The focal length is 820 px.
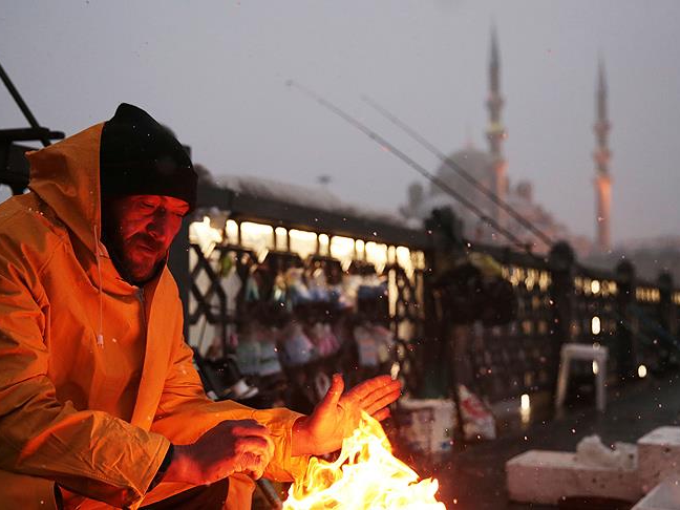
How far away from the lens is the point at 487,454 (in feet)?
24.5

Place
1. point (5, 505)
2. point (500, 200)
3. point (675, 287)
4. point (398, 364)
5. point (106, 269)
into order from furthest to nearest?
point (675, 287) → point (500, 200) → point (398, 364) → point (106, 269) → point (5, 505)

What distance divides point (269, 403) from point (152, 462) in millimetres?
2769

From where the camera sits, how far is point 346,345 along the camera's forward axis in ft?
24.2

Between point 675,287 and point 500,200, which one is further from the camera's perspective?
point 675,287

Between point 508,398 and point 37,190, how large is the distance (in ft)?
34.2

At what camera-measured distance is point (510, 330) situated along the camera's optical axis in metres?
12.3

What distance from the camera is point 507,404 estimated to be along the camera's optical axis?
454 inches

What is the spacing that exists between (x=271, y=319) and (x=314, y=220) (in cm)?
93

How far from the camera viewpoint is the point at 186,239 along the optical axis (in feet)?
17.0

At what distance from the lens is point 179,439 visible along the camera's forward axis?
2.99 m

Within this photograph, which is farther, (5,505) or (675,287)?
(675,287)

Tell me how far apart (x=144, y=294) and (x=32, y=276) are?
1.62 ft

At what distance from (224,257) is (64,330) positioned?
3.73 metres

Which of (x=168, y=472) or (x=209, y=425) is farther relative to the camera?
(x=209, y=425)

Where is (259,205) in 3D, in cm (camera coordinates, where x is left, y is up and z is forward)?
(61, 38, 619)

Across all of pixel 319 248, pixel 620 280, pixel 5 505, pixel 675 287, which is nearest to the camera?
pixel 5 505

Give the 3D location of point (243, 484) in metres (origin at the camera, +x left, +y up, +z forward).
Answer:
(0.36, -0.85, 3.04)

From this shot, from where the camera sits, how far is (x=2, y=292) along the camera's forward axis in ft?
7.26

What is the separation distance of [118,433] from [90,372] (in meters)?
0.38

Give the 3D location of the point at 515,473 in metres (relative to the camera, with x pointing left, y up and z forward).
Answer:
(-1.23, -1.53, 5.69)

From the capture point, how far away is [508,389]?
12.0 meters

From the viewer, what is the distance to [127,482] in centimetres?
218
